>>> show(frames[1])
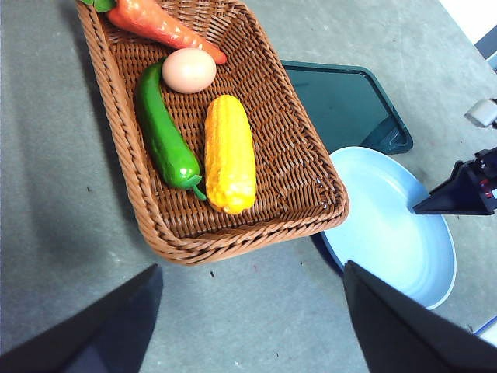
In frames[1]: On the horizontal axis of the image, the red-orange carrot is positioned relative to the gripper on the left.
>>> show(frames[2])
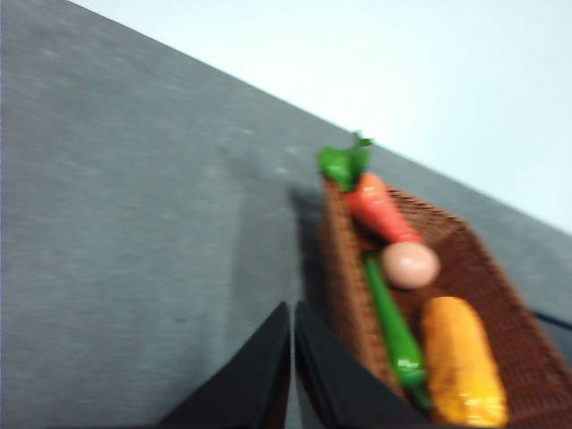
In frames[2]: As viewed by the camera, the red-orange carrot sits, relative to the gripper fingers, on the right.
